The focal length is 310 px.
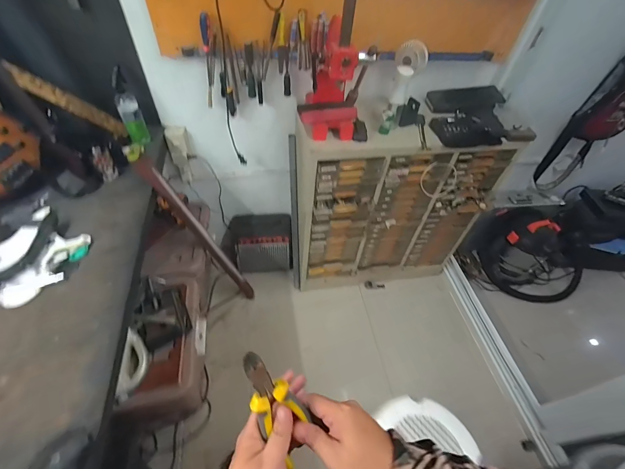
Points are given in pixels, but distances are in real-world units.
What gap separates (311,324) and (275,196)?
27.41 inches

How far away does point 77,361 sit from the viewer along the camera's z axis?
2.035ft

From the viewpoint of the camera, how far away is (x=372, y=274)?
158.3 centimetres

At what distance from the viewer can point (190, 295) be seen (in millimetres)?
1109

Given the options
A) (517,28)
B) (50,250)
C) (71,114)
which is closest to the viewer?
(50,250)

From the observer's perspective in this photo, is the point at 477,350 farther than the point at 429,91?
Yes

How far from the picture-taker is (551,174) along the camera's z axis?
1.706 metres

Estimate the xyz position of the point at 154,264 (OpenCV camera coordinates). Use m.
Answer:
(-0.609, 0.115, 1.182)

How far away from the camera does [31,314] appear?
66.6cm

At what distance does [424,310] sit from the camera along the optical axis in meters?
1.589

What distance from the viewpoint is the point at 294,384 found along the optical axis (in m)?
0.397

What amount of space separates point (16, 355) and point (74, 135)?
622 mm

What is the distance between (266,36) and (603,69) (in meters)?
1.528

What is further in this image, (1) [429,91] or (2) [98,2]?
(1) [429,91]

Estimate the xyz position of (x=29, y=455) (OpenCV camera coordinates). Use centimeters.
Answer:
(-48.7, 38.1, 52.8)

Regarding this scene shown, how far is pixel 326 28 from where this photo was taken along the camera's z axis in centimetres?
97.9

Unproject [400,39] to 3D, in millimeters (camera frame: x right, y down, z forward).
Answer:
(331, -736, 1156)

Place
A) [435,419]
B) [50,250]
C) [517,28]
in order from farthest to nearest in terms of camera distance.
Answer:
[517,28] → [435,419] → [50,250]

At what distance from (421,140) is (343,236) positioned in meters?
0.491

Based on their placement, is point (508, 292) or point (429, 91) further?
point (508, 292)

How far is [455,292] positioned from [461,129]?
2.985ft

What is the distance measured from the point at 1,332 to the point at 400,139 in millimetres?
1154

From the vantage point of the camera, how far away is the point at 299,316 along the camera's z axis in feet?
5.181
